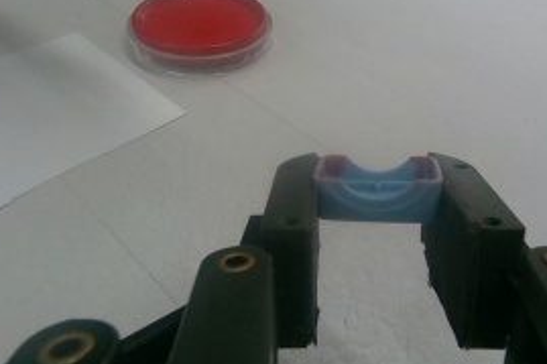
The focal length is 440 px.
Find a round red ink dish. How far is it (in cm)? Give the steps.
Location: (198, 27)
Edge pixels: (129, 30), (269, 30)
Size in the image = 269 - 129 = 140 px
Actual size ≈ 7.5 cm
Depth = focal length · actual size / size in the image = 440 · 7.5 / 140 = 23.6 cm
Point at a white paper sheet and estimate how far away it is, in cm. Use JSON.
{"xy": [15, 118], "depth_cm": 20.0}
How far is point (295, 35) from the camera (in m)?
0.276
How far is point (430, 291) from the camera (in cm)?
15.6
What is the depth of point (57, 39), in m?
0.249
